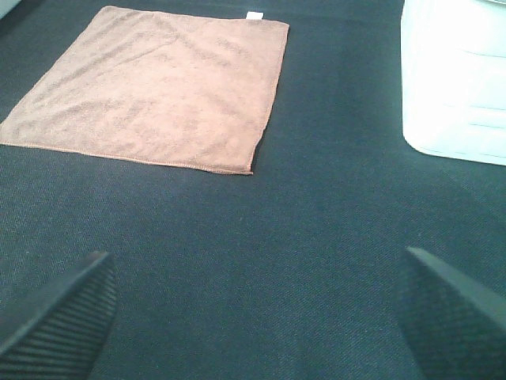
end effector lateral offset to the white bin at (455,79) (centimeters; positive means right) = 19.3
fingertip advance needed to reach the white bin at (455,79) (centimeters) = 27.3
